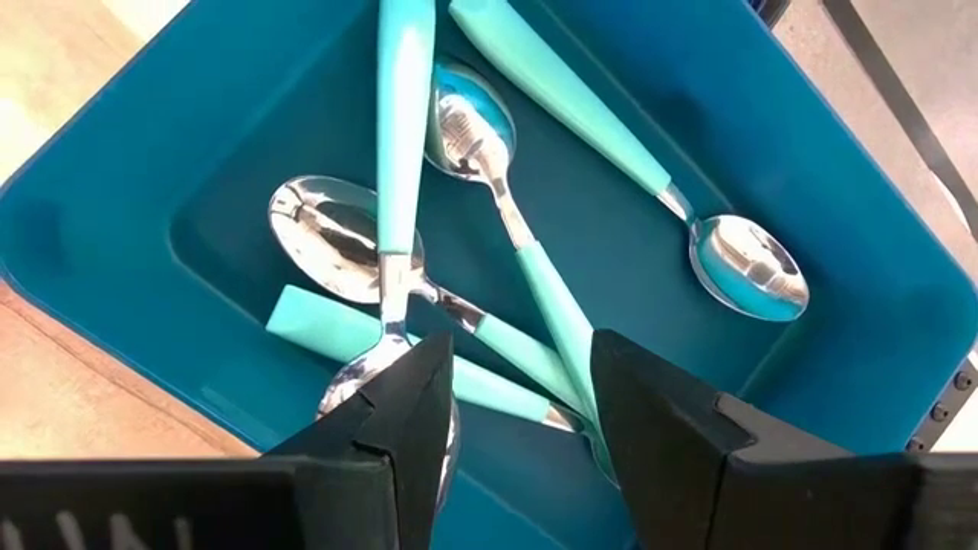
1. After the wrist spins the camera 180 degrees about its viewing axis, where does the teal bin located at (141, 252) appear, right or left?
right
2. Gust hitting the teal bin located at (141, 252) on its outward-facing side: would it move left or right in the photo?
right
